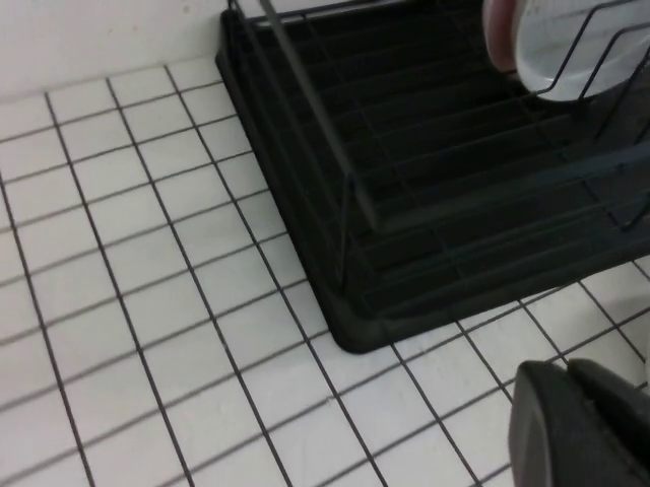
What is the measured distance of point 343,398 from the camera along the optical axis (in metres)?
0.384

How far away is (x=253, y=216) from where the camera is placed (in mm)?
466

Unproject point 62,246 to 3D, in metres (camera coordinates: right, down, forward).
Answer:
(-0.188, -0.002, 0.442)

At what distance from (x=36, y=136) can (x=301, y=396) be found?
0.984ft

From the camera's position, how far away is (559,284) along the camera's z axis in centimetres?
44.3

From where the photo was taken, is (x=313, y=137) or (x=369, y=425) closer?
(x=369, y=425)

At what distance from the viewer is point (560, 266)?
0.439 meters

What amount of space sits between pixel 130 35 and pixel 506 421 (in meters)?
0.398

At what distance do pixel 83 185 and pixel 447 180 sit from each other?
27.5cm

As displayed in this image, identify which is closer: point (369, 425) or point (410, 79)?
point (369, 425)

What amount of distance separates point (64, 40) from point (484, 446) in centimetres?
41.5

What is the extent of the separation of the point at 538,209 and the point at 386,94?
0.523 feet

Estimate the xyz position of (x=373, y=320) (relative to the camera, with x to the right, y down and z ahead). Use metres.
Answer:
(0.030, 0.046, 0.399)

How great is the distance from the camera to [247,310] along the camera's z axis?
1.403 feet

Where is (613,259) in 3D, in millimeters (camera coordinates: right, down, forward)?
(207, 7, 451)

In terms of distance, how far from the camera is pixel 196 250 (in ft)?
1.458

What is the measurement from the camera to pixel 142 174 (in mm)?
482

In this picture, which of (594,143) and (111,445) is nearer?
(111,445)

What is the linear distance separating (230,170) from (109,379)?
0.612 feet

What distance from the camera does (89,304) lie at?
0.419m

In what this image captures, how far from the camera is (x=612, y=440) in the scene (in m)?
0.084
